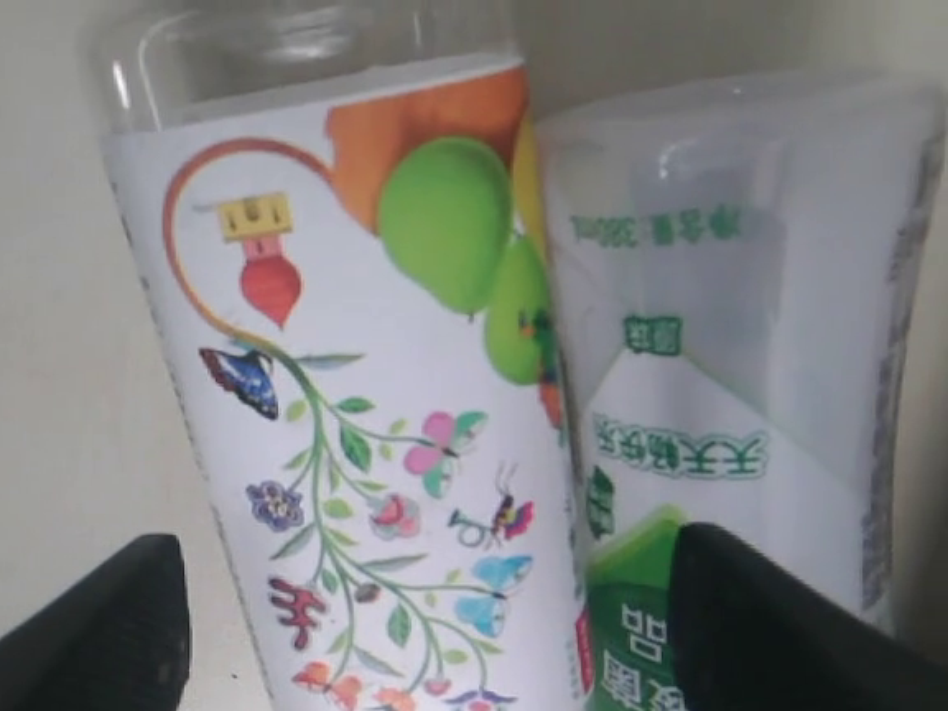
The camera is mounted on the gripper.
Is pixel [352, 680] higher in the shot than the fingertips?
no

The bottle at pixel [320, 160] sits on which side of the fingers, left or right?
left

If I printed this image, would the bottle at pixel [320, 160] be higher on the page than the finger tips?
yes

